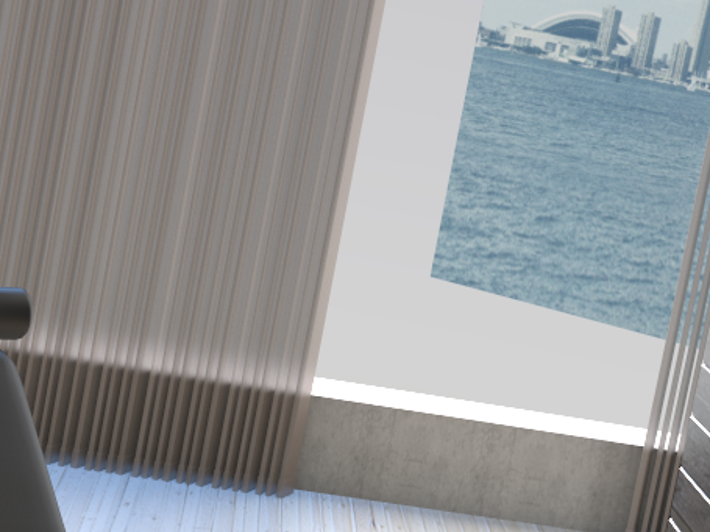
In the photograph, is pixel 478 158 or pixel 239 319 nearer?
pixel 239 319

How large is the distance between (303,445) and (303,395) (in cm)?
17

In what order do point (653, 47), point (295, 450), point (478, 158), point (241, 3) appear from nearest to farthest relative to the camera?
point (241, 3), point (295, 450), point (653, 47), point (478, 158)

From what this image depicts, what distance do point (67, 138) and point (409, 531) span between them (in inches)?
52.3

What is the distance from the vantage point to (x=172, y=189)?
3.55 m

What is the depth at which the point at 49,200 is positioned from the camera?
11.6 feet

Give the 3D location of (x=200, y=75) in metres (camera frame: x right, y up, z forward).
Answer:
(-0.39, 0.49, 3.53)

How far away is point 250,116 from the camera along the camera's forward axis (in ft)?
11.6

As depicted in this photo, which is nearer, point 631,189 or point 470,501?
point 470,501

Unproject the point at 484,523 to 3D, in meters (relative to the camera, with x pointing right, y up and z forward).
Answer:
(0.35, -0.69, 3.79)

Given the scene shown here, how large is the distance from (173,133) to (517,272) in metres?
31.2

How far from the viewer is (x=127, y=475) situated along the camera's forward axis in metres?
3.69

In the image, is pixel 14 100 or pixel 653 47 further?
pixel 653 47

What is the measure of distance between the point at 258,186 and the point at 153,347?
0.50 metres

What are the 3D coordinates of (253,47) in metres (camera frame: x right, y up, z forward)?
(-0.26, 0.56, 3.52)

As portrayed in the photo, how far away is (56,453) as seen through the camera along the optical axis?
12.1 feet

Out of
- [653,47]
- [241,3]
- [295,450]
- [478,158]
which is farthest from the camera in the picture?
[478,158]

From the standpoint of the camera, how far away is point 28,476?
201 centimetres

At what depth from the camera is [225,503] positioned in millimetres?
3613

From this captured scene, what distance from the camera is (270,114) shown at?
3.53 meters

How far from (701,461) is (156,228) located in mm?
1464

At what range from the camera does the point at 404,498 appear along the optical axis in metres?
3.82

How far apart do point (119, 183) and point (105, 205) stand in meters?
0.07
